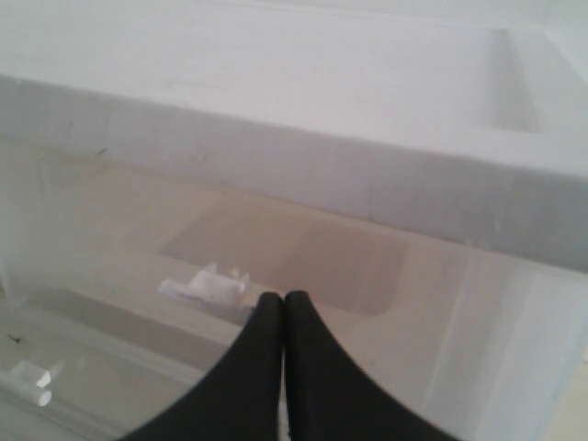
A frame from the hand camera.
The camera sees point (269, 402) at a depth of 6.8 centimetres.
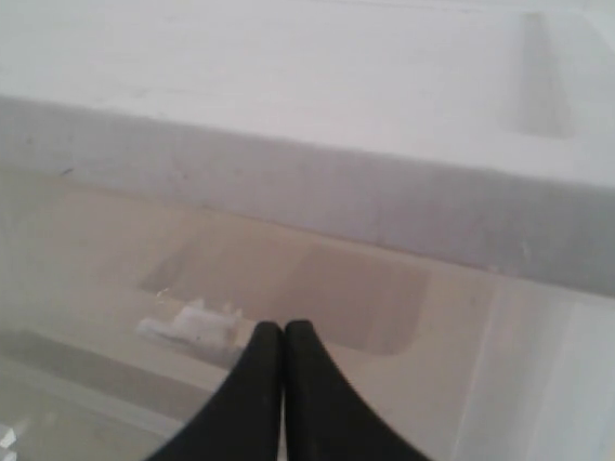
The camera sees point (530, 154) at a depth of 8.7 centimetres.
